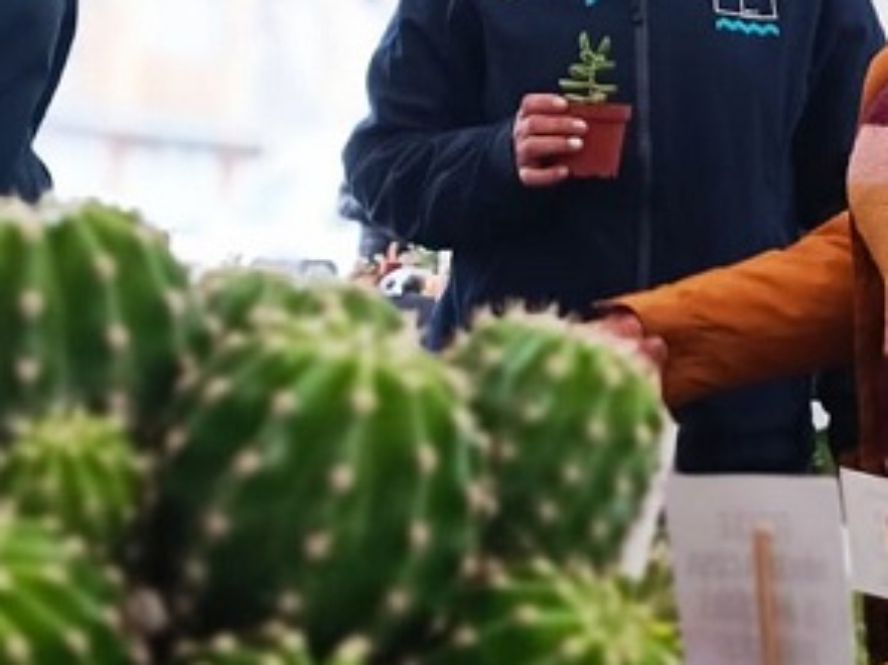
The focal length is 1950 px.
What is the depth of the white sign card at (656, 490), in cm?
80.3
